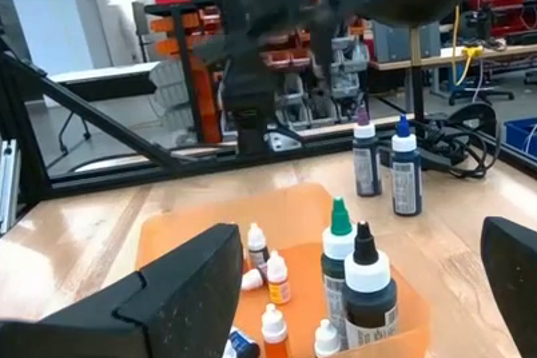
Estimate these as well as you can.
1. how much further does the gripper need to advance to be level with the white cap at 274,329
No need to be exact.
14 cm
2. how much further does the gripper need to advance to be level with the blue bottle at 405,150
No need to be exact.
37 cm
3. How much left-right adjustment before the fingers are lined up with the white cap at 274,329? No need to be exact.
4 cm left
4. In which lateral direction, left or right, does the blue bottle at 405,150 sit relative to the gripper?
right
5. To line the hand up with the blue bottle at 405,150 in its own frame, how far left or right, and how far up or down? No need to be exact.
8 cm right, 11 cm down
